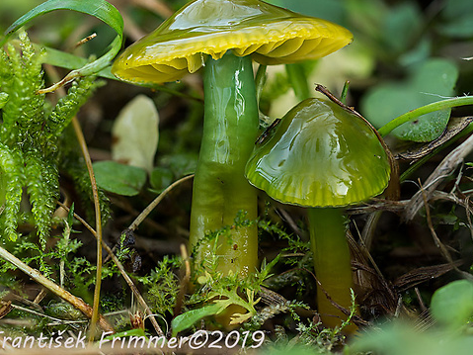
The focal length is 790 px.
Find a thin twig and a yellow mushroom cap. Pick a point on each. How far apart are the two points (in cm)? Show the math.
Thin twig: pixel (98, 221), depth ~ 10.2 cm
Yellow mushroom cap: pixel (227, 34), depth ~ 9.2 cm
Offset across the image ~ 2.9 cm
Depth offset = 10.2 - 9.2 = 1.0 cm
Straight-line distance = sqrt(offset across the image**2 + depth offset**2) = sqrt(2.9**2 + 1.0**2) = 3.1 cm
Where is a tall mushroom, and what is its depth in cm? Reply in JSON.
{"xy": [227, 98], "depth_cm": 10.3}
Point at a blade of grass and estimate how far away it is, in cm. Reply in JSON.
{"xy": [448, 105], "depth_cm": 9.7}
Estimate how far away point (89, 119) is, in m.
0.144
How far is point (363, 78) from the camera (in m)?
0.159
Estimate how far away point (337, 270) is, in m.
0.099
